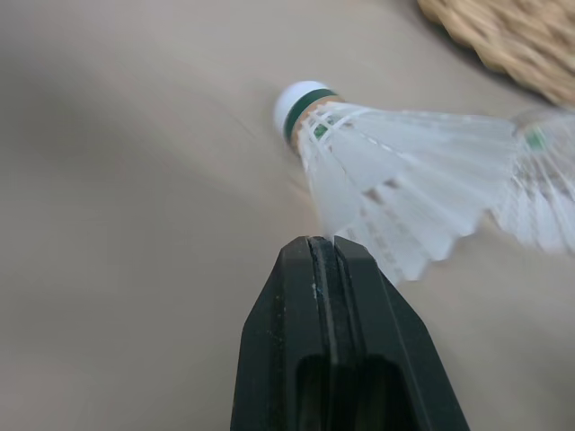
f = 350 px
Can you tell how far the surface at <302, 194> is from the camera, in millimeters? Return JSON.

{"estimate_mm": 126}

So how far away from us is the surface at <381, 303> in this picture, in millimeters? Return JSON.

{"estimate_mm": 64}

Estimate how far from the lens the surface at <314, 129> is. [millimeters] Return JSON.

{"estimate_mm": 130}

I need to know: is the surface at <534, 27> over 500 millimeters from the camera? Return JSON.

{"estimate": false}

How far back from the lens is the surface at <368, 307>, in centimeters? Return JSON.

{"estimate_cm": 6.3}

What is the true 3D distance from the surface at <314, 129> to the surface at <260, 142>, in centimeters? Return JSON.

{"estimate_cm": 2.0}

